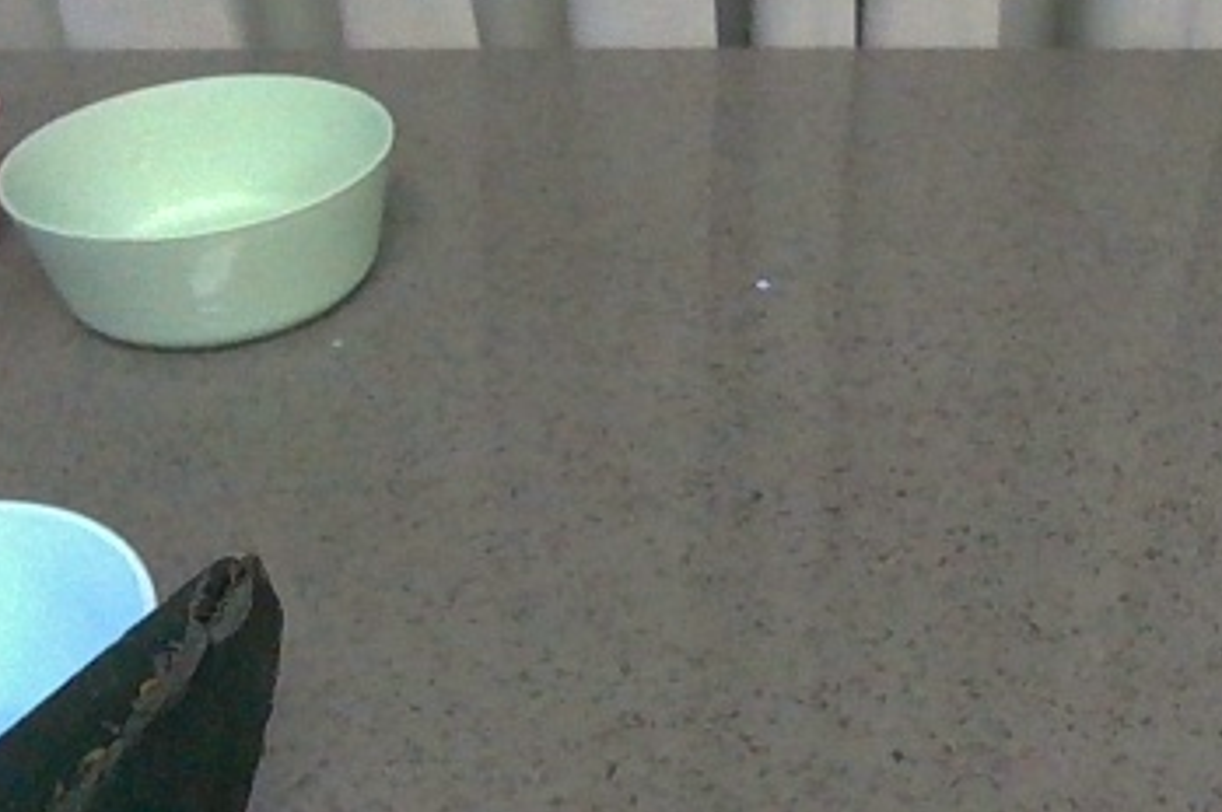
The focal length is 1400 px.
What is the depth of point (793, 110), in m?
0.566
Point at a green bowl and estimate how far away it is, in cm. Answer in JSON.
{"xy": [271, 229], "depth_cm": 39.1}
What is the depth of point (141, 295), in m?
0.394
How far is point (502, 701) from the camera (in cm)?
29.5
